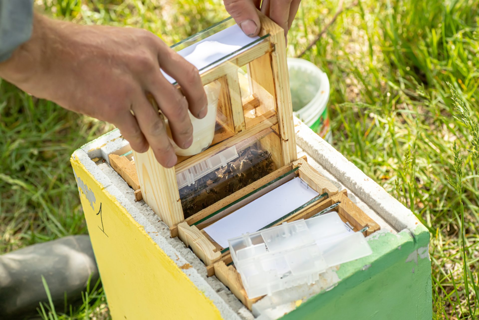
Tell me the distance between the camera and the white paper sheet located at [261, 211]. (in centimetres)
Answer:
72.5 cm
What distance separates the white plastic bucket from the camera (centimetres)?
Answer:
116.6 cm
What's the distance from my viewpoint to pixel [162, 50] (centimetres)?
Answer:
60.3 cm
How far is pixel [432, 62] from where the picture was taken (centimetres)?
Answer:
116.2 cm
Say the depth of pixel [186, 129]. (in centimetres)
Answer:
62.3 cm
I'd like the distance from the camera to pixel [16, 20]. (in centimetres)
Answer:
55.7 cm
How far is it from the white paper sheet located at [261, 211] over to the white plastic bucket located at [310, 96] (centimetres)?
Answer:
47.4 cm
